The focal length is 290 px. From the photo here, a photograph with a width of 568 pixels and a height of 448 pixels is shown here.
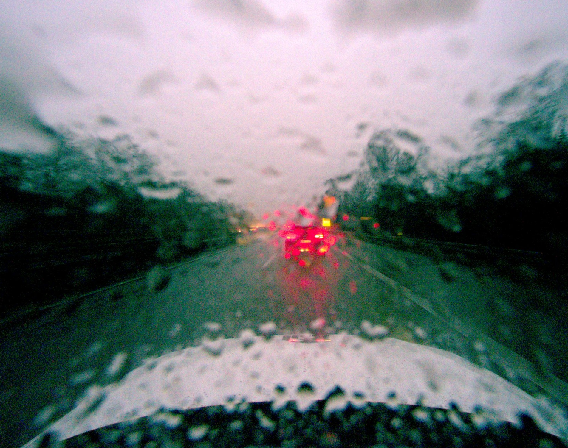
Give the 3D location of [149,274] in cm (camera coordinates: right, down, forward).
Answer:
(-433, 164, 974)

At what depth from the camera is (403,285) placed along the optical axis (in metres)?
6.97

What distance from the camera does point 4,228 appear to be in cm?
726

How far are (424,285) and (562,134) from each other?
15.6ft

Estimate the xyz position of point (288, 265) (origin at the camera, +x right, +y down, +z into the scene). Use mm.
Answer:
(233, 1710, 11937)

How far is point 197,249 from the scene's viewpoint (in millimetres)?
16965

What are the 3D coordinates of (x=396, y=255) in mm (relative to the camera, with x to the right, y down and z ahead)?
(7694, 2107, 19077)

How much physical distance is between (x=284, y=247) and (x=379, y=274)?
4.34m

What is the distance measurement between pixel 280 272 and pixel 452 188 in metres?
58.9

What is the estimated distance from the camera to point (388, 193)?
46.9m

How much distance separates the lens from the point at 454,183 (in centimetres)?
5753

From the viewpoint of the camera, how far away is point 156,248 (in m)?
15.5

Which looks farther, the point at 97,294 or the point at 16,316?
the point at 97,294

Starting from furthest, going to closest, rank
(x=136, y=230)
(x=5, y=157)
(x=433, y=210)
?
1. (x=433, y=210)
2. (x=136, y=230)
3. (x=5, y=157)

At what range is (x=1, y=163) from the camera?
705 centimetres

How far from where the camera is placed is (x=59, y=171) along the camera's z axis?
7.67m

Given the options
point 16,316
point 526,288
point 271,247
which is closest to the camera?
point 16,316

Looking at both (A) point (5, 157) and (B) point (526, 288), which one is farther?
(A) point (5, 157)

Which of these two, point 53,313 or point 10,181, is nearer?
point 53,313

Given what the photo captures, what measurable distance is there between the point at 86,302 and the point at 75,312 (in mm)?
732

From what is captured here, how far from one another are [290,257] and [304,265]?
687mm

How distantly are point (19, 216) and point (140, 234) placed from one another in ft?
20.6

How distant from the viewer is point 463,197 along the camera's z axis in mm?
18487
